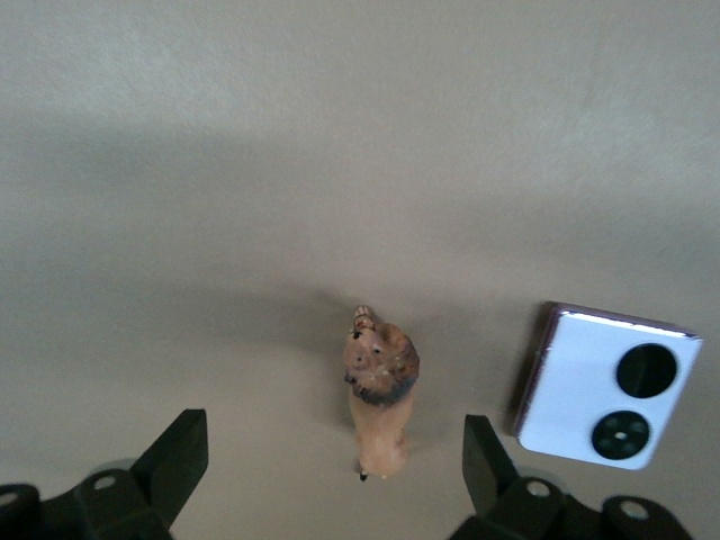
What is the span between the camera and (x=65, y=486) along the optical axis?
11.33 inches

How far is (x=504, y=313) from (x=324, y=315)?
97mm

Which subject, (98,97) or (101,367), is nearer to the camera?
(98,97)

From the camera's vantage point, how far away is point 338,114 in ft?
0.694

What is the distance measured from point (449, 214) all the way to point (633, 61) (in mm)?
106

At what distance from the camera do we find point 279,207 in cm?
22.6

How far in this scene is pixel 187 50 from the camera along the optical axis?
208 millimetres

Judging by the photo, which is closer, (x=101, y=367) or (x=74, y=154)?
(x=74, y=154)

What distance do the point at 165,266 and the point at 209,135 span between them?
0.076m

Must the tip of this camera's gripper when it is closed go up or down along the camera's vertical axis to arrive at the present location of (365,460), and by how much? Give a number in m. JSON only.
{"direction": "down", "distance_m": 0.026}

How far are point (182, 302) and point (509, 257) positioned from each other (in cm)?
18.0

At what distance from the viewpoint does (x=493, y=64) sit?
0.201 metres

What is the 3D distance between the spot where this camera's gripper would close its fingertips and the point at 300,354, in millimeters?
90

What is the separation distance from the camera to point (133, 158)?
225mm

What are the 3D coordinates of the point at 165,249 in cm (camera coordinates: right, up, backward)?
(-10.8, 1.4, -23.7)

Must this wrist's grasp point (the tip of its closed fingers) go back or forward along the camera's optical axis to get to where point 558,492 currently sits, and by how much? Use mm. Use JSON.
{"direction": "back", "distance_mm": 60}

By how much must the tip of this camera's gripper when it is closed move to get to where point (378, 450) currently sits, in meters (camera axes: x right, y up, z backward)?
(0.017, -0.020, -0.039)

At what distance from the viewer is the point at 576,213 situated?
0.710 feet

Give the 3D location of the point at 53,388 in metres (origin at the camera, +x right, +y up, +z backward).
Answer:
(-0.192, -0.070, -0.267)

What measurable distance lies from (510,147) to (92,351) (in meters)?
0.260

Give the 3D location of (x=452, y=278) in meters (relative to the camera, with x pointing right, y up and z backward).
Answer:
(0.047, -0.002, -0.230)

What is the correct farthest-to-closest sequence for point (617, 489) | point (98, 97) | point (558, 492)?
point (617, 489) > point (98, 97) > point (558, 492)

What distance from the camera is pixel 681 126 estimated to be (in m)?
0.202

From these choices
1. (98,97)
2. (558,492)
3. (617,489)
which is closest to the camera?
(558,492)

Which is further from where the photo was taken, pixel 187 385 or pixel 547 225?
pixel 187 385

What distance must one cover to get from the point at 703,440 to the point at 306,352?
0.231 metres

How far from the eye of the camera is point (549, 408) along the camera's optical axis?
0.235 m
